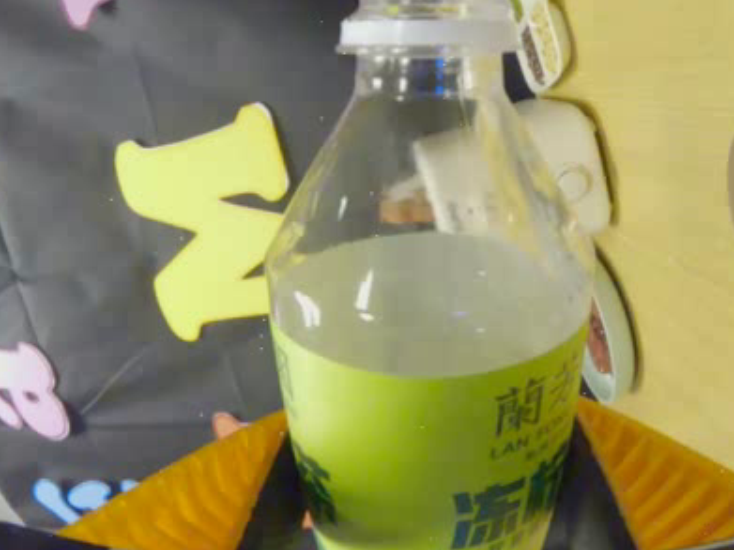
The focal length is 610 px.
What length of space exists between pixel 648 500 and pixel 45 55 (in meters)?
0.937

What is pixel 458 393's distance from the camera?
0.093 meters

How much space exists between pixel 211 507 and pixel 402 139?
8.5 cm

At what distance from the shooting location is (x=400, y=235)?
92 millimetres

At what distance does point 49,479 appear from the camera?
1.100m

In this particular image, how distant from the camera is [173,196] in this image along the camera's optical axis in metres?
0.820

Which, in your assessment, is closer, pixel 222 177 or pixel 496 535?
pixel 496 535

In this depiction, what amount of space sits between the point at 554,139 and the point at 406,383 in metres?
0.408

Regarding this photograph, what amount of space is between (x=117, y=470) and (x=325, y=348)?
1156mm

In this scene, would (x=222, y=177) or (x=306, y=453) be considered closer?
(x=306, y=453)

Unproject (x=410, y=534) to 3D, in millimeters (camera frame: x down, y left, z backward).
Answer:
(60, -7, -109)

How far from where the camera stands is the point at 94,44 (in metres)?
0.740

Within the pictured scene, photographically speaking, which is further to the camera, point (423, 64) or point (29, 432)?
point (29, 432)

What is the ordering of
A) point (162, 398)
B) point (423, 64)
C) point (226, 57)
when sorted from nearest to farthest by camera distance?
point (423, 64), point (226, 57), point (162, 398)

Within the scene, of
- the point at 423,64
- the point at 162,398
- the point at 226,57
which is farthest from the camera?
the point at 162,398

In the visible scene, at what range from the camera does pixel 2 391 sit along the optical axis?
1013 millimetres

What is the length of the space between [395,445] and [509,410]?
20 mm

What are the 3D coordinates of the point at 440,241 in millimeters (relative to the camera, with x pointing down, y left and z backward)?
(-6, -11, -92)

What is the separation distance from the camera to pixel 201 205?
0.820 meters

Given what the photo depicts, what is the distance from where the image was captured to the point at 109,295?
0.899 m

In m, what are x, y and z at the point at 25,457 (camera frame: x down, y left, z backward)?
(0.486, 0.722, -1.084)

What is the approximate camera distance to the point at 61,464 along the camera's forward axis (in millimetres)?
1072

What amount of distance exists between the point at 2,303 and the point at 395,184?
3.483 feet
